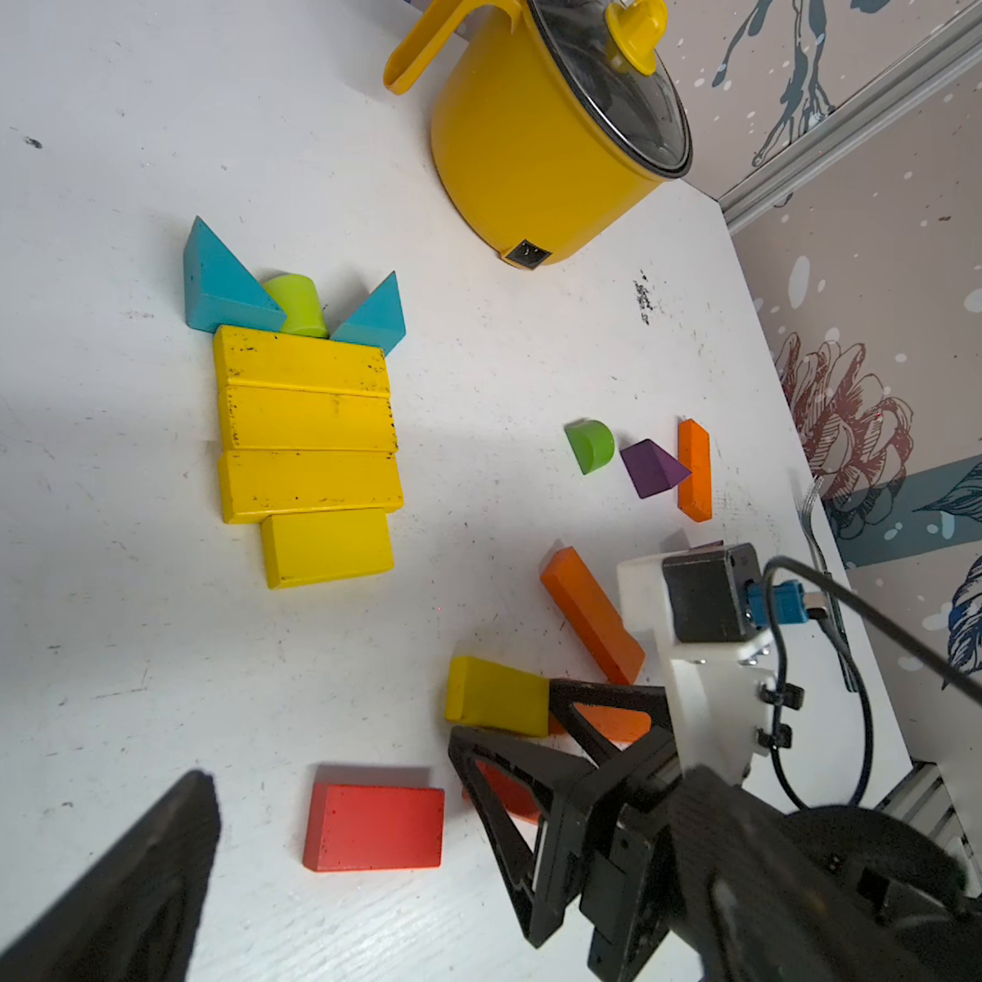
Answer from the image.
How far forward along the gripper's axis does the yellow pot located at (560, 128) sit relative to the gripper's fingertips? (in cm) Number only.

33.9

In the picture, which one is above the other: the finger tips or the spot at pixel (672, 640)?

the spot at pixel (672, 640)

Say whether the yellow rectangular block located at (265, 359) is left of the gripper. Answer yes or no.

yes

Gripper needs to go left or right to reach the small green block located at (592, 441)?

right

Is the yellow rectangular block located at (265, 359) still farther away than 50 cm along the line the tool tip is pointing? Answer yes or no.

no

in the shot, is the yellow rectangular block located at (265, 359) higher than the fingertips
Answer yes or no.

yes

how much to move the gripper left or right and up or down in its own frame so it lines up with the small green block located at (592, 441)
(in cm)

right by 10.9 / down by 7.3

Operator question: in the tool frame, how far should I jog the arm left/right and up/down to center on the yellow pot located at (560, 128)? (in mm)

right by 72 / up by 116

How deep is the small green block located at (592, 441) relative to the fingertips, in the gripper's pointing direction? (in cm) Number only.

31.5

